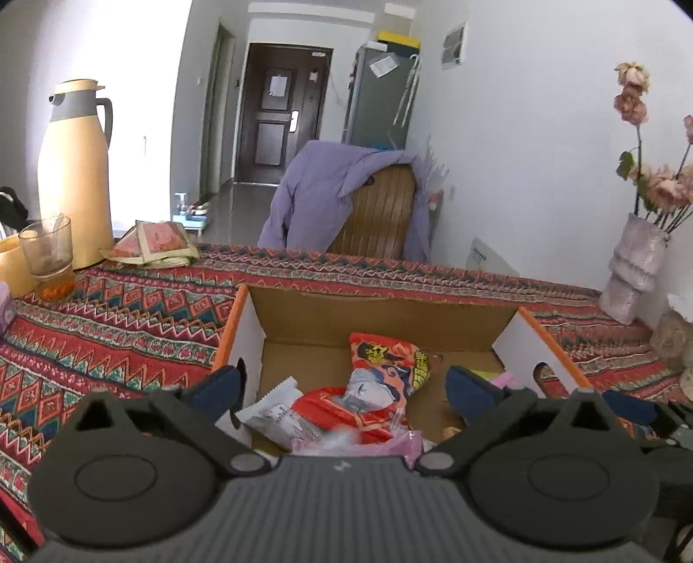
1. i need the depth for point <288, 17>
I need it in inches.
roughly 125.1 in
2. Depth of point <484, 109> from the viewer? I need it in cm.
roughly 139.9 cm
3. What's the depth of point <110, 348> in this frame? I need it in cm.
roughly 28.1 cm
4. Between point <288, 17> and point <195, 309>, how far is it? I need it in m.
roughly 4.672 m
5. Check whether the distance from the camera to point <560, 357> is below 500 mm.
yes
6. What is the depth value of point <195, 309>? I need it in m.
roughly 0.373 m
